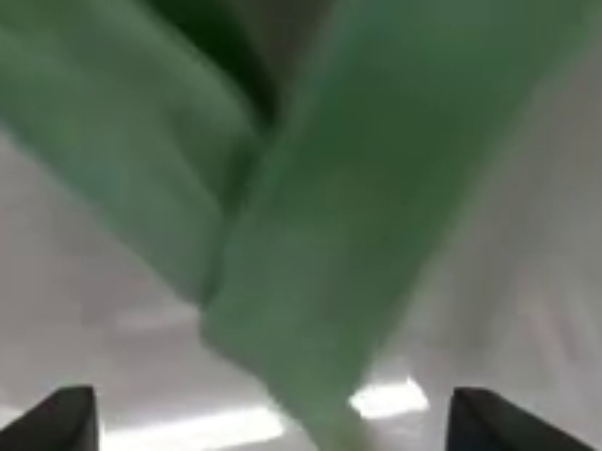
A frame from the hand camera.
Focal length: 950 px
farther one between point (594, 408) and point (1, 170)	point (594, 408)
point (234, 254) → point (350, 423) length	4.8 centimetres
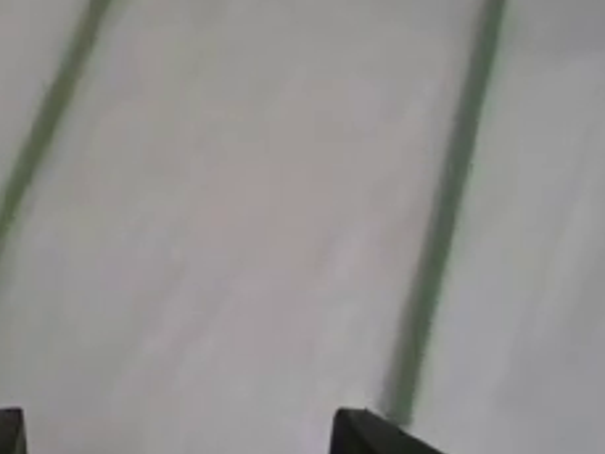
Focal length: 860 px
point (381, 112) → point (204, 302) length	6.9 centimetres
